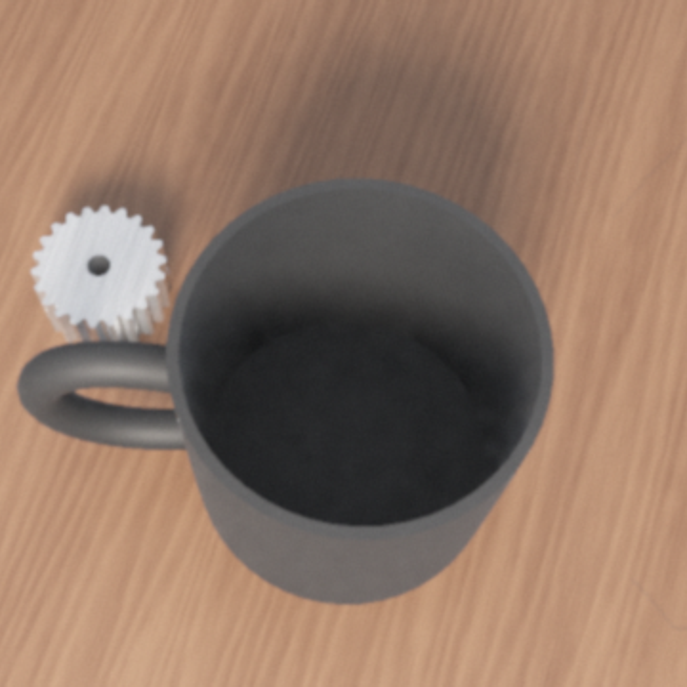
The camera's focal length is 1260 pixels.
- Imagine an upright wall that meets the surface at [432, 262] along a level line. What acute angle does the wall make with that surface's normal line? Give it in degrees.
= 89
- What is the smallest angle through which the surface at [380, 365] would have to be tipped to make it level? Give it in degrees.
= 0
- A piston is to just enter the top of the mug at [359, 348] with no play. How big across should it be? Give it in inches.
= 2.7
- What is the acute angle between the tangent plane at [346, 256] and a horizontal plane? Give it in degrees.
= 89
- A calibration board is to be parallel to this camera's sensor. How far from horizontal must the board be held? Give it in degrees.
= 22
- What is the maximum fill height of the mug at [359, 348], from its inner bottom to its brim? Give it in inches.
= 2.7
